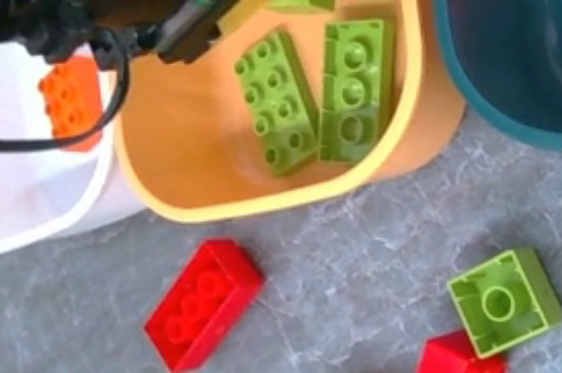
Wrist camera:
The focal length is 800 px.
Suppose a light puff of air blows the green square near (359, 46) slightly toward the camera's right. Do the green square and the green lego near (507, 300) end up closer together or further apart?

closer together

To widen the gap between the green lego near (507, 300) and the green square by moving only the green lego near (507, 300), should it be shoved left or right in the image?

right

